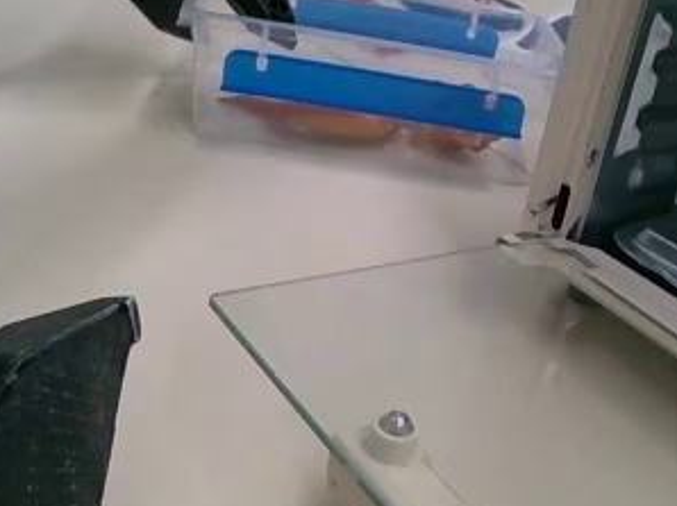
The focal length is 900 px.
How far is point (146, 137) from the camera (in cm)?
44.8
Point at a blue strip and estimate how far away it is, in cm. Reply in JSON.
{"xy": [291, 80], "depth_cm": 42.8}
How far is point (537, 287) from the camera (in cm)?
38.0
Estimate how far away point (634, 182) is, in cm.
35.6
